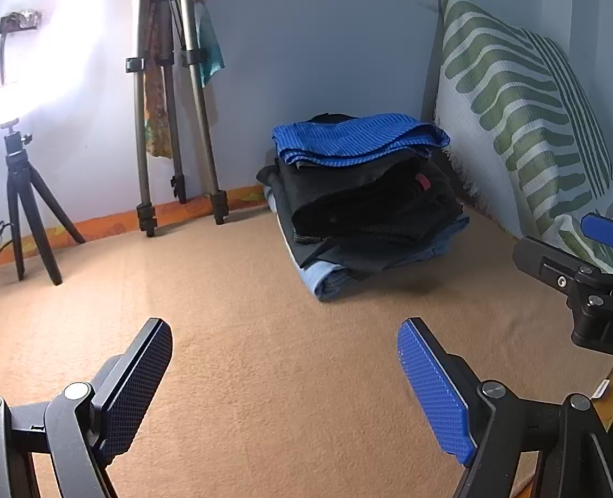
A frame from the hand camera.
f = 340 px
Are the camera and the spot at x=42, y=51 more than 700 mm apart?
No.
What's the depth of the spot at x=342, y=201 in this frame, in mm? Tell me briefly.
I'd say 347 mm.
how far apart the spot at x=16, y=92 and the spot at x=59, y=80
Use mm. Tell me briefly.
That's roughly 110 mm.
Camera-to-spot at x=318, y=158 range, in mm? Tell me briefly.
390 mm from the camera.
Is the spot at x=59, y=80 more than 200 mm from where the picture was taken?
Yes.
How far does the camera sit from the spot at x=398, y=305, in mm? Tell me briefly.
Approximately 373 mm.
